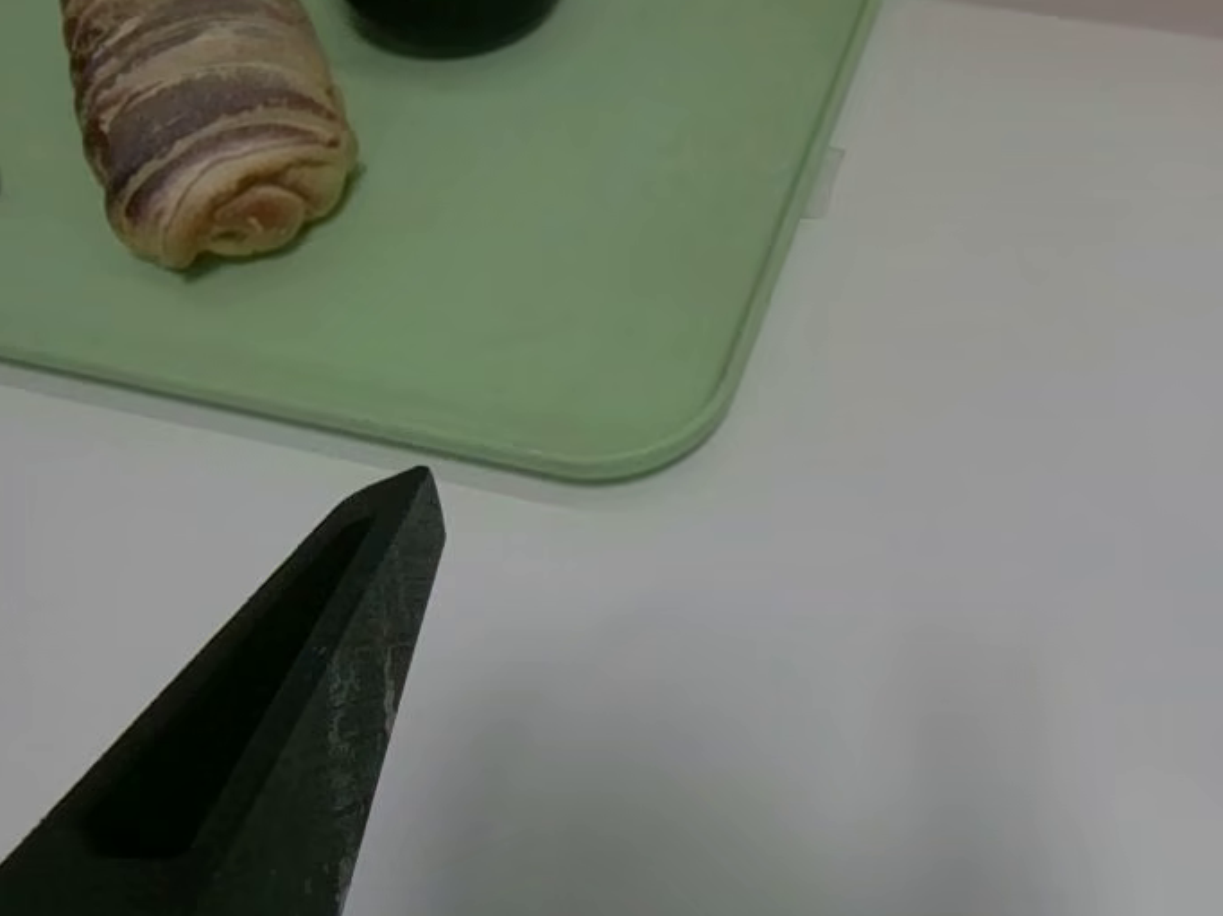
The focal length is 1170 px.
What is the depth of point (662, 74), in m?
0.363
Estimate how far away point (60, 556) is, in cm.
27.8
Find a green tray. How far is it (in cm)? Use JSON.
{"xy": [504, 319], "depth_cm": 31.1}
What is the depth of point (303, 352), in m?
0.306
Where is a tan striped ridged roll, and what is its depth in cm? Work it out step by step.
Location: (208, 95)
Edges: (77, 113), (314, 34)
Size in pixels = √((314 - 77)² + (113 - 34)²) = 250 px
Physical size ≈ 6.6 cm
Distance = focal length × physical size / size in pixels = 1170 × 6.6 / 250 = 30.9 cm
